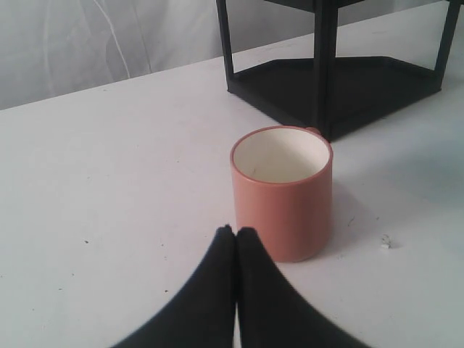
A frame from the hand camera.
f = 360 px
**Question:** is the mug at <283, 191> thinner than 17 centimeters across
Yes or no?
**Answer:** Yes

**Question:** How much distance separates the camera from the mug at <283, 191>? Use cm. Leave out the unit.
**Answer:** 25.0

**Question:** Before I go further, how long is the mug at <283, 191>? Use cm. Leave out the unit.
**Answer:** 11.3

